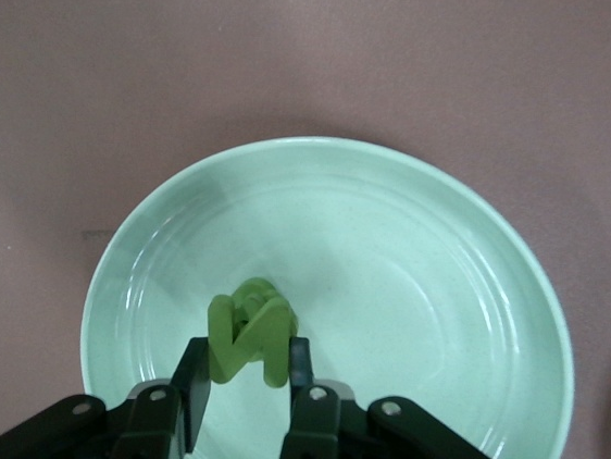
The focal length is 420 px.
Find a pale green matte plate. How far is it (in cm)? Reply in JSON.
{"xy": [421, 299], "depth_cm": 18.0}
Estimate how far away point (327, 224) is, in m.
0.18
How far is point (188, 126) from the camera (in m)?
0.19
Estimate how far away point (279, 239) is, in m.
0.18
